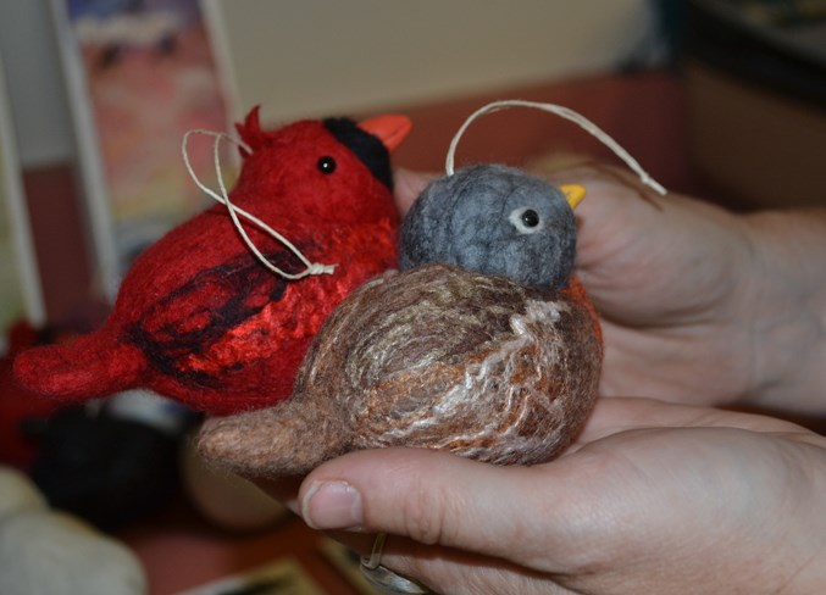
### Give the depth of the red felted bird seen at (x=227, y=292) relative to the camera. (Unit: centimetres)
32.8

### Which is closer to where the photo was taken from, the felted ornament seen at (x=444, y=339) or the spot at pixel (x=724, y=244)?
felted ornament seen at (x=444, y=339)

### Checking: how far is the beige hanging string loop seen at (x=566, y=116) from my camera right now? (Unit: centimetres)
36.0

### Which sits closer to the camera, the spot at pixel (x=388, y=224) or the spot at pixel (x=807, y=324), in this frame?
spot at pixel (x=388, y=224)

### Checking: how far is the spot at pixel (x=364, y=452) from my camera right now? (Unit: centimetres)
31.8

### The felted ornament seen at (x=444, y=339) and the red felted bird seen at (x=227, y=292): distance? (Unit: centimetres)
5.3

### What's the straight distance from the spot at pixel (x=724, y=244) over to the beige hanging string loop seen at (x=566, y=116)? (Unit: centimetres)
10.5

